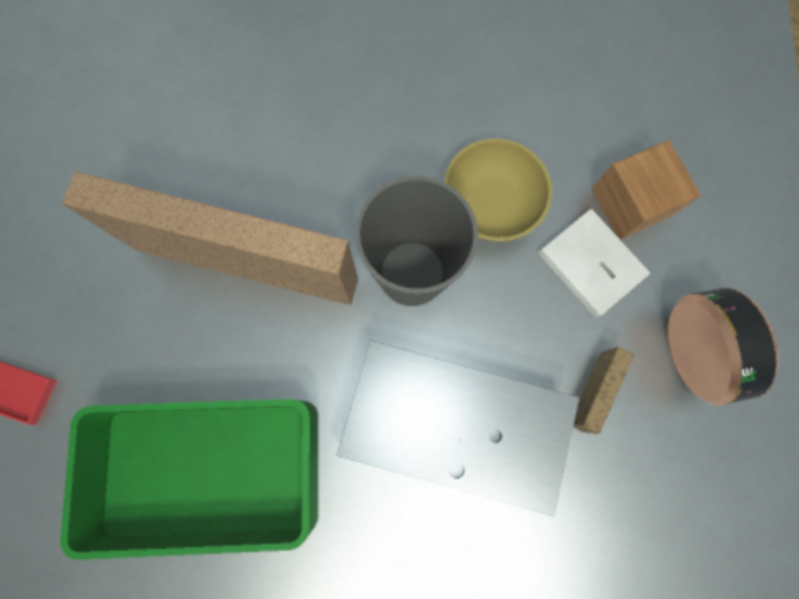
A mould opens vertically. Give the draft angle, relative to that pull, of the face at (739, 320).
~70 deg

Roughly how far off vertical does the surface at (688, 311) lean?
~0 deg

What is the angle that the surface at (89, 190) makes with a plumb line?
~90 deg

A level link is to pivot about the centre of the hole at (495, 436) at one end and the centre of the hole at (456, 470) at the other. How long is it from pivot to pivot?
~36 mm

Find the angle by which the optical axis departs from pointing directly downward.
~12 deg

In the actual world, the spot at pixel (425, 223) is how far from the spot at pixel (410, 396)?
~133 mm

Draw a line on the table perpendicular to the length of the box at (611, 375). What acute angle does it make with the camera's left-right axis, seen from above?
~26 deg

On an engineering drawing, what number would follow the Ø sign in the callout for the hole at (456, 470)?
~12 mm

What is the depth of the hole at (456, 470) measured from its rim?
~8 mm

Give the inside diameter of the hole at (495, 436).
~10 mm

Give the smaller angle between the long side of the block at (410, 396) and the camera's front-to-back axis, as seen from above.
~76 deg

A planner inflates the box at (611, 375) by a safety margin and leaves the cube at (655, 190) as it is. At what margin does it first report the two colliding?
~99 mm

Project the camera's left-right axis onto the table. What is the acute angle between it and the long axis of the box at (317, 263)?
~15 deg

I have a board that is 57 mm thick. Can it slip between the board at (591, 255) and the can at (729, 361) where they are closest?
no

